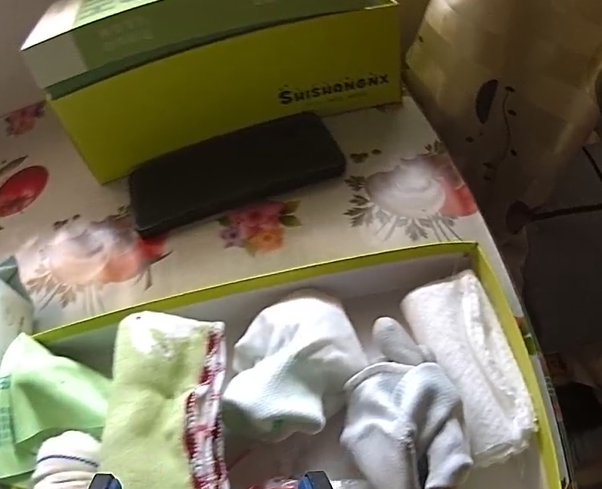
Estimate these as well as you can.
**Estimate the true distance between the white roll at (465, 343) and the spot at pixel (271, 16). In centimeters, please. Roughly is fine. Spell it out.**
Twenty-five centimetres.

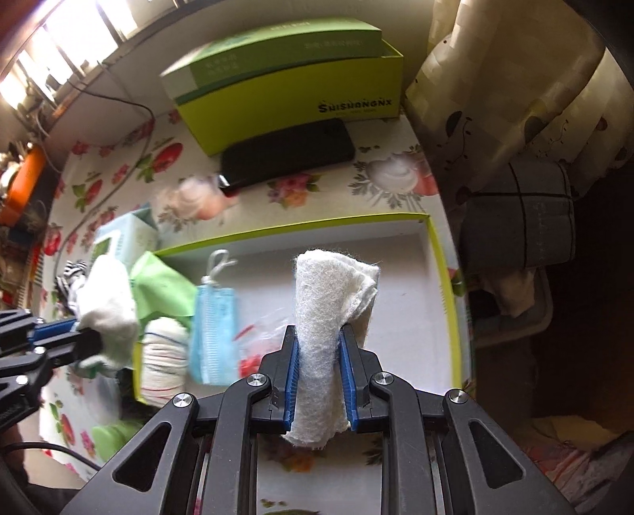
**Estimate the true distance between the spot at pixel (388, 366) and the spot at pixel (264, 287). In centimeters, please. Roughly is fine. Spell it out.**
Thirteen centimetres.

